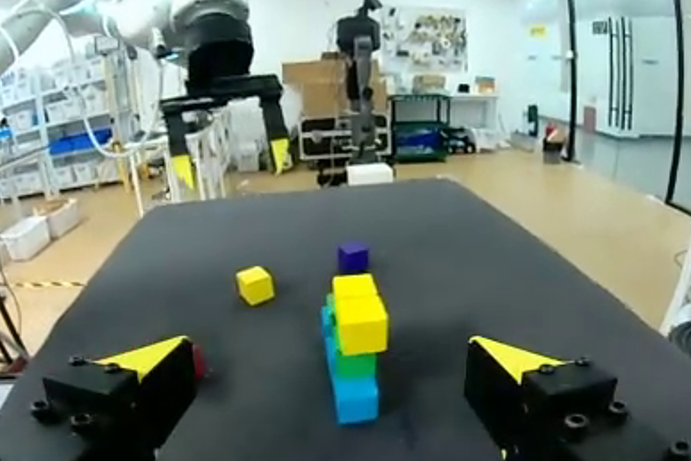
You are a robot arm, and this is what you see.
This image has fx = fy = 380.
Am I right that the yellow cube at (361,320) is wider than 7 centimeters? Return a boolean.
false

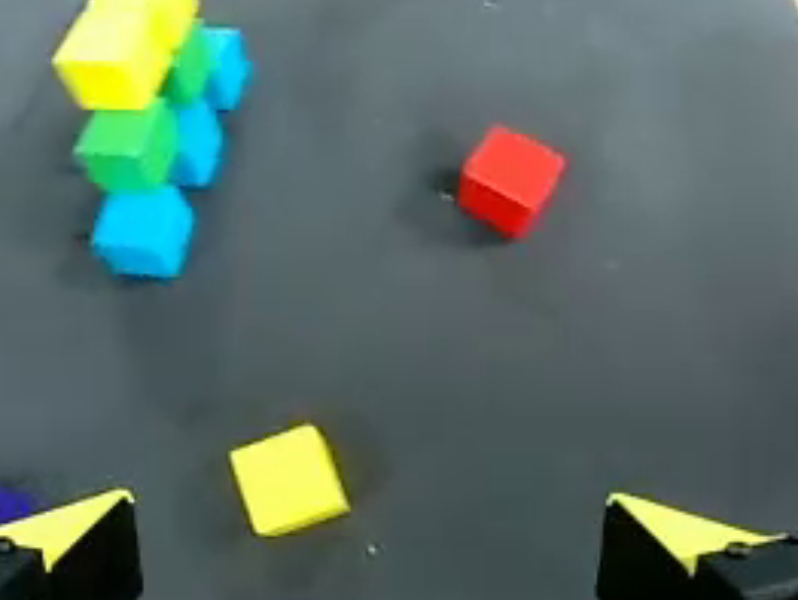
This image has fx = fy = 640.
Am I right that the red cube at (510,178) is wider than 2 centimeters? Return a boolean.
true

